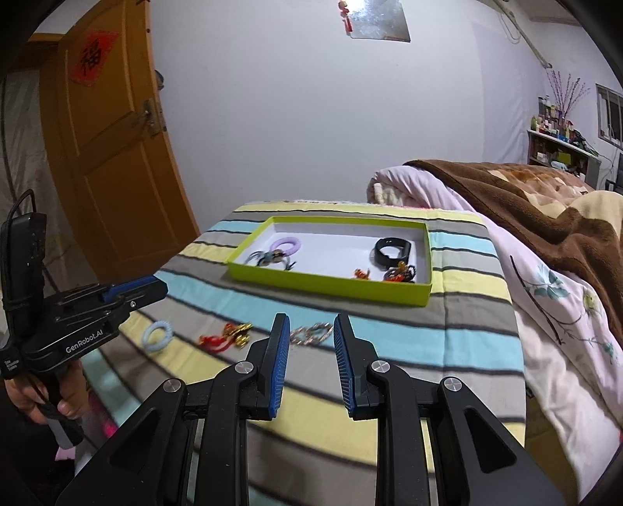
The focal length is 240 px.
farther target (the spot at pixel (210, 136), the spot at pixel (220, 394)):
the spot at pixel (210, 136)
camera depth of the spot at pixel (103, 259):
118.3 centimetres
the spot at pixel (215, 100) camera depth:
102.8 centimetres
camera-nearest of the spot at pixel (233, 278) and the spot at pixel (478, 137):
the spot at pixel (233, 278)
